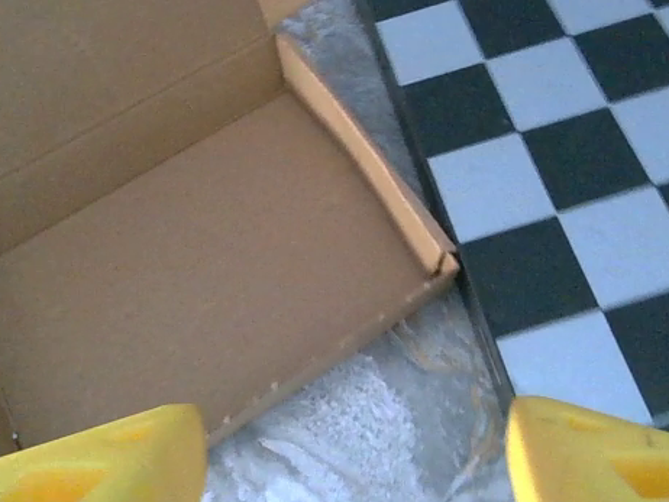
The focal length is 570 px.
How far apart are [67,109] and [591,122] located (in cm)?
21.8

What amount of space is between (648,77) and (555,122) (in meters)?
0.045

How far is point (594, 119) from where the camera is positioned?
229mm

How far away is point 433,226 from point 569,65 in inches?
3.86

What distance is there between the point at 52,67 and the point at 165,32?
0.147 feet

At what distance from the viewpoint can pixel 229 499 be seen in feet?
0.787

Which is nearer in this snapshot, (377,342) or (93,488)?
(93,488)

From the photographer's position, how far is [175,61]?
0.241 metres

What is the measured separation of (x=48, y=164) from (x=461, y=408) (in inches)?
8.24

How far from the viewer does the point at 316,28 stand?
0.322 m

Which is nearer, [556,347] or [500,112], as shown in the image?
[556,347]

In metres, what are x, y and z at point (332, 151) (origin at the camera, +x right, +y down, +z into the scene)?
(-0.001, -0.051, 0.284)

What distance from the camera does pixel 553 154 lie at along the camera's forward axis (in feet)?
0.743

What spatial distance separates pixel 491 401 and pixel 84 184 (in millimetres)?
214

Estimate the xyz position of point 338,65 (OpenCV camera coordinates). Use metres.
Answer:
(0.002, -0.103, 0.309)

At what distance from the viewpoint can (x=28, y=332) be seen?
10.86 inches

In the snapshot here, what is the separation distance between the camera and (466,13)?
0.259 metres

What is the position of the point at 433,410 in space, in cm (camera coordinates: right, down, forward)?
(4.1, 6.6, 23.9)

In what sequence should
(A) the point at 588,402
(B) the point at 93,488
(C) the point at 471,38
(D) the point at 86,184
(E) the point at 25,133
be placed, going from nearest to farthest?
(B) the point at 93,488, (A) the point at 588,402, (E) the point at 25,133, (C) the point at 471,38, (D) the point at 86,184

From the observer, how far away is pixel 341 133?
0.880ft

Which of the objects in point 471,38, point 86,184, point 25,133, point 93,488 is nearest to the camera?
point 93,488

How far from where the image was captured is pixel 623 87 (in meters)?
0.232

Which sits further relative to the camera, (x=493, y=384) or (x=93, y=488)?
(x=493, y=384)
